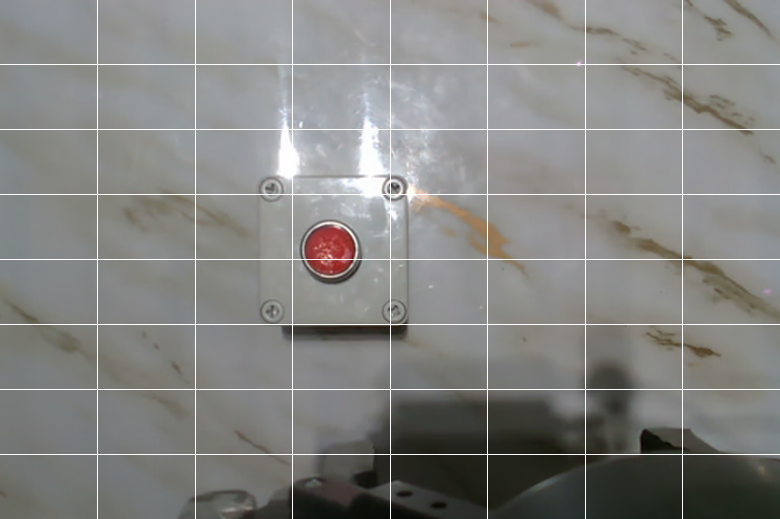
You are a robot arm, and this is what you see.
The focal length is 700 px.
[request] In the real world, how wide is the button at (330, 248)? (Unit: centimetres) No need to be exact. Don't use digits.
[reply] Three centimetres.
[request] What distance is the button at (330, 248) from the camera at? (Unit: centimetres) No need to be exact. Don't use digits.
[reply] Thirty-four centimetres.
